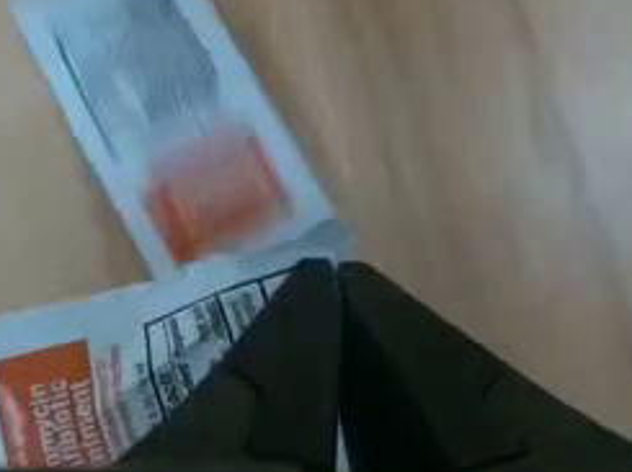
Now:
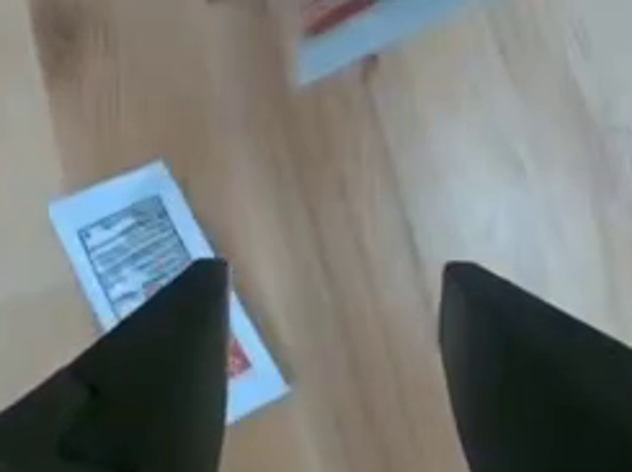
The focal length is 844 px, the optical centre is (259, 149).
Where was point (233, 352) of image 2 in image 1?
[273, 186]
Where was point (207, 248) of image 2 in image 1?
[229, 44]
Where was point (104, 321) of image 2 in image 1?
[90, 149]
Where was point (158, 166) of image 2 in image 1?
out of view
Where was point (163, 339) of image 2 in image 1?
on the gripper
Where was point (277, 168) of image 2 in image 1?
out of view
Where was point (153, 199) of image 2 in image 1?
out of view
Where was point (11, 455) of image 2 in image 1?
on the gripper
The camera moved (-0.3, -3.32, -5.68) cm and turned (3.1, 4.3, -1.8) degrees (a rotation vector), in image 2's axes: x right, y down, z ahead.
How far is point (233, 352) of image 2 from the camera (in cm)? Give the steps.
In image 1: (273, 186)
Lens distortion: small
Corrected for the turn = (273, 186) rotated by (-3.1, -4.3, 1.8) degrees = (208, 231)
Shift in y = 231 − 352 = -121 px
Pixels from centre = 231 − 149 = 82 px
Depth = (focal length × move down − pixels from centre × move ahead) ÷ shift = (844 × (-3.32) − 82 × (-5.68)) ÷ (-121) = (-2802.08 − (-465.76)) ÷ (-121) = -2336.32 ÷ (-121) = 19.3 cm
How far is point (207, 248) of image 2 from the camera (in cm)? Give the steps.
In image 1: (229, 44)
Lens distortion: small
Corrected for the turn = (229, 44) rotated by (-3.1, -4.3, 1.8) degrees = (168, 88)
Shift in y = 88 − 248 = -160 px
Pixels from centre = 88 − 149 = -61 px
Depth = (focal length × move down − pixels from centre × move ahead) ÷ shift = (844 × (-3.32) − (-61) × (-5.68)) ÷ (-160) = (-2802.08 − 346.48) ÷ (-160) = -3148.56 ÷ (-160) = 19.7 cm
